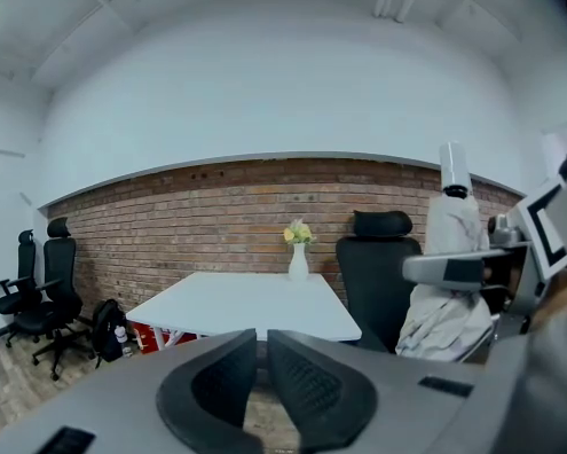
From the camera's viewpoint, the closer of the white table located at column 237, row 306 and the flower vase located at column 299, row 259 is the white table.
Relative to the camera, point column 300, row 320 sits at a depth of 513 mm.
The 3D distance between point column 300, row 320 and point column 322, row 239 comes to 598 mm.
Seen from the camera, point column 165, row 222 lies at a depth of 1024 mm.
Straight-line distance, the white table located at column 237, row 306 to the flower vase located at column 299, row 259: 410 mm.
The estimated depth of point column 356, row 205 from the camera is 1037 mm.
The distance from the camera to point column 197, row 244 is 1029 mm.
